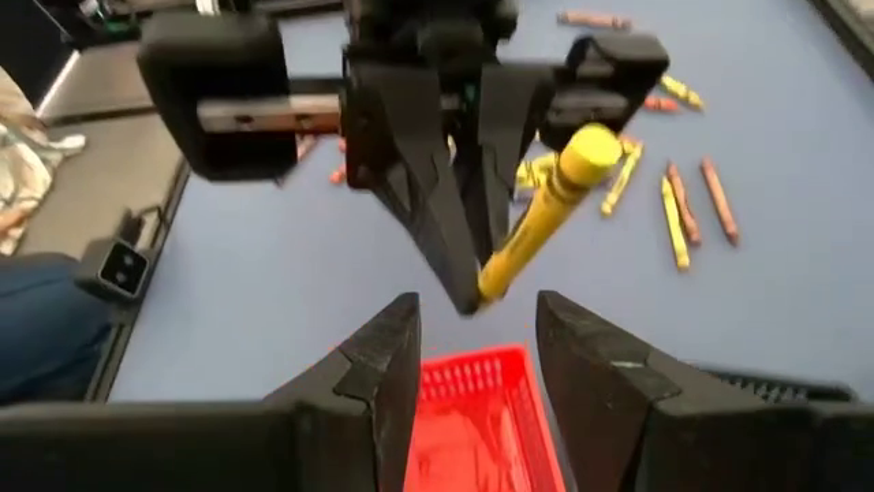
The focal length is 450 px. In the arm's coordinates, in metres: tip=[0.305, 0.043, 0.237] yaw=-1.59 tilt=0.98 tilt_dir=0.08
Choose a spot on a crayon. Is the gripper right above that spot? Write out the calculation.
Crayon: at (559, 198)
Where the gripper would land: (503, 469)
Error right in the image ≈ 0.018 m
Error up in the image ≈ 0.008 m
Image right, in the arm's axes = (cos(yaw), sin(yaw)) = (cos(-1.59), sin(-1.59)) = (-0.019, -1.000)
Image up, in the arm's axes = (-sin(yaw), cos(yaw)) = (1.000, -0.019)
Move = error right * image right + error up * image up = 0.018 * (-0.019, -1.000) + 0.008 * (1.000, -0.019) = (0.008, -0.018) m
New position = tip + move = (0.305, 0.043) + (0.008, -0.018) = (0.313, 0.025) m
Distance to move = sqrt(0.008^2 + (-0.018)^2) = 0.01970 m
Lined up (within 0.02 m)? 0.01970 < 0.02, so yes
